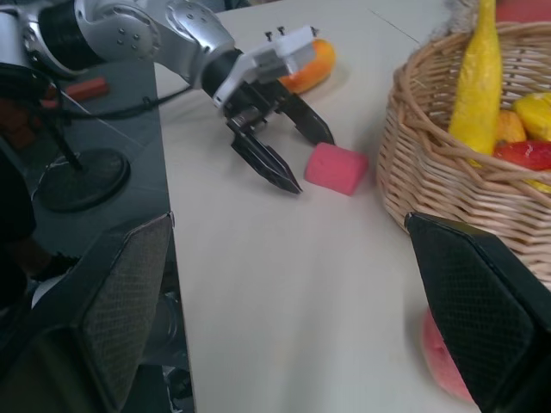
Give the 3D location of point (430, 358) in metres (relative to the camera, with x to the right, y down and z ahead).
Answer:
(0.094, 0.090, 0.198)

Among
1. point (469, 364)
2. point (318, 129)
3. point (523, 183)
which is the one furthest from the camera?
point (318, 129)

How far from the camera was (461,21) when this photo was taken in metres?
0.272

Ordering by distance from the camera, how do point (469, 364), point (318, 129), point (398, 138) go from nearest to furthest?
1. point (469, 364)
2. point (398, 138)
3. point (318, 129)

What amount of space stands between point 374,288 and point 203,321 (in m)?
0.122

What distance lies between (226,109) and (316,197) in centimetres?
11.2

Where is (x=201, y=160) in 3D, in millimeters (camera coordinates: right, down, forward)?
(-72, -46, 355)

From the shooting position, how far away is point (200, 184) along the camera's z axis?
0.331 metres

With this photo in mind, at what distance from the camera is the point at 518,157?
24.6cm

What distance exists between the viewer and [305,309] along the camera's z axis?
0.237 m

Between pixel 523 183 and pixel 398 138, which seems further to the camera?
pixel 398 138

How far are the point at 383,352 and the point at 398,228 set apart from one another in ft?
0.329

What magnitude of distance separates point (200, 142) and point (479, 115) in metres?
0.265

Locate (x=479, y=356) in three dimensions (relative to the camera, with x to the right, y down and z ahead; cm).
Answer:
(4.2, 3.1, 6.8)

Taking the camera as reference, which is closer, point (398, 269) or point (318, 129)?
point (398, 269)

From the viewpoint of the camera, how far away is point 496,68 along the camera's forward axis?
0.872 feet

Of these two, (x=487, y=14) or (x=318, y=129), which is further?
(x=318, y=129)

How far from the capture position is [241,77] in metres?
0.286

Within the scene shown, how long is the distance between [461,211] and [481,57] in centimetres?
14.1

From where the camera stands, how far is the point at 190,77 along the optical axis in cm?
31.7

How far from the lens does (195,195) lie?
0.322m

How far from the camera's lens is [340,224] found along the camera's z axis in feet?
0.923

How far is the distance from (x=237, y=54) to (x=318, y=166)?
0.125 m
